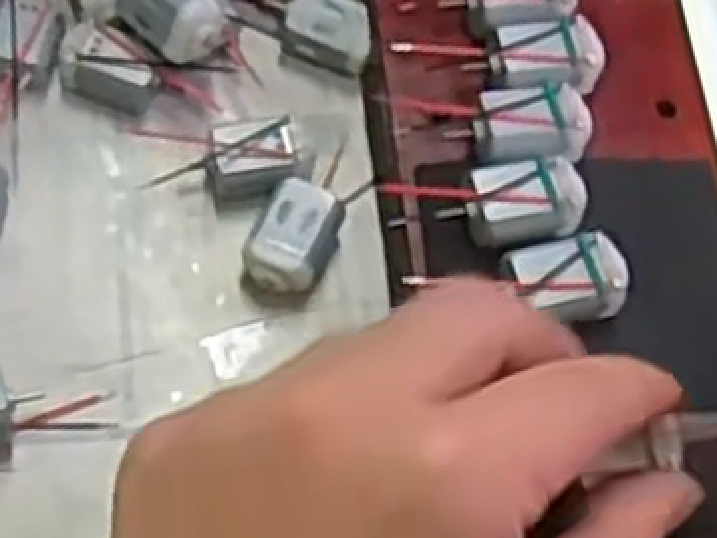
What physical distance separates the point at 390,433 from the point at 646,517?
0.081 m

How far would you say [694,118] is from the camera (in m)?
0.366

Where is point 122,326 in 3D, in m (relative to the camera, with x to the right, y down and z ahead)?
(-0.060, 0.015, 0.346)

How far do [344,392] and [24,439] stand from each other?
117mm

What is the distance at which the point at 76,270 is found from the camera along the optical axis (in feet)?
1.150

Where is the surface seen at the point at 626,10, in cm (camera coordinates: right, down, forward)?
(7.2, -7.0, 37.9)

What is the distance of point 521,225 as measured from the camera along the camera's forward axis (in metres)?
0.330

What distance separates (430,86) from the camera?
364mm

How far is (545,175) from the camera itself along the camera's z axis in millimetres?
333

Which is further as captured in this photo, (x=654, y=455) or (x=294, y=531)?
(x=654, y=455)

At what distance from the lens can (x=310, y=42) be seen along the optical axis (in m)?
0.373

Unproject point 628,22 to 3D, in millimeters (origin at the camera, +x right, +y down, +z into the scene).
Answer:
(72, -67, 377)

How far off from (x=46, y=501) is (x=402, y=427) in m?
0.124

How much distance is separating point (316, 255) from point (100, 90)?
0.256ft

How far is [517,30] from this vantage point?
35.3 centimetres

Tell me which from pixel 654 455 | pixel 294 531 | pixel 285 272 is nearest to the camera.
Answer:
pixel 294 531

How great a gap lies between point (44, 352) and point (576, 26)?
0.159 meters

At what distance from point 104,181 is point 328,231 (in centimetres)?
6.3

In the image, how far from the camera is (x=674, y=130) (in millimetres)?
363

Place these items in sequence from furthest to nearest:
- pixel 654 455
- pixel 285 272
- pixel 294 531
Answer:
1. pixel 285 272
2. pixel 654 455
3. pixel 294 531

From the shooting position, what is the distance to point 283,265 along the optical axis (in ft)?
1.129

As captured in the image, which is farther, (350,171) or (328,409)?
(350,171)

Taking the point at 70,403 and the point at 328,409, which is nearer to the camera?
the point at 328,409
